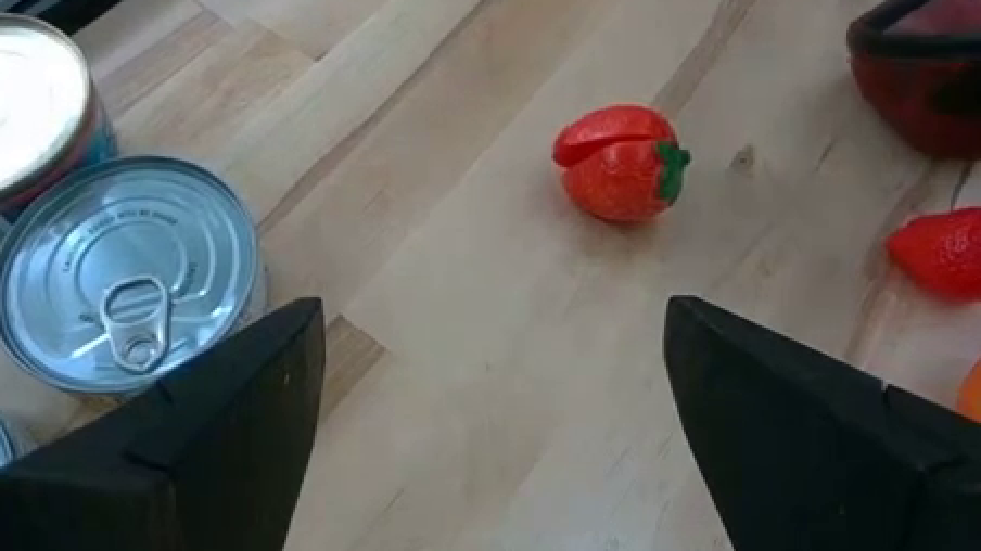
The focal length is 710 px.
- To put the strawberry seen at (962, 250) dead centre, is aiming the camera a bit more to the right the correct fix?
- yes
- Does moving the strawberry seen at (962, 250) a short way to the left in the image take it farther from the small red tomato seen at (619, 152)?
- no
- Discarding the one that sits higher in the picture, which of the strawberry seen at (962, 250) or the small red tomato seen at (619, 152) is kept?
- the strawberry
